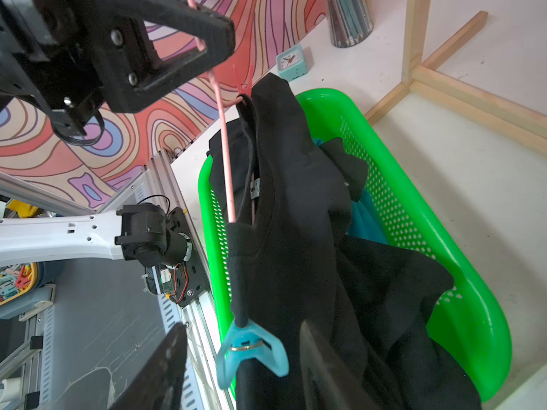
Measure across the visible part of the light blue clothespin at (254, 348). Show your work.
Actual size ≈ 3.5 cm
Edge pixels: (216, 357), (282, 343)
Size in pixels = sqrt((282 - 216)^2 + (357 - 343)^2) = 67 px
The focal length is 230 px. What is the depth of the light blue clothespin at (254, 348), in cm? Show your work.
Depth = focal length * actual size / size in pixels = 230 * 3.5 / 67 = 12.0 cm
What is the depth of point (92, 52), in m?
0.133
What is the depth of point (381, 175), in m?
0.283
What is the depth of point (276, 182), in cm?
24.6
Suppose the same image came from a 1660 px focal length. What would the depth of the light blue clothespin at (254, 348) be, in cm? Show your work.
Depth = focal length * actual size / size in pixels = 1660 * 3.5 / 67 = 86.7 cm
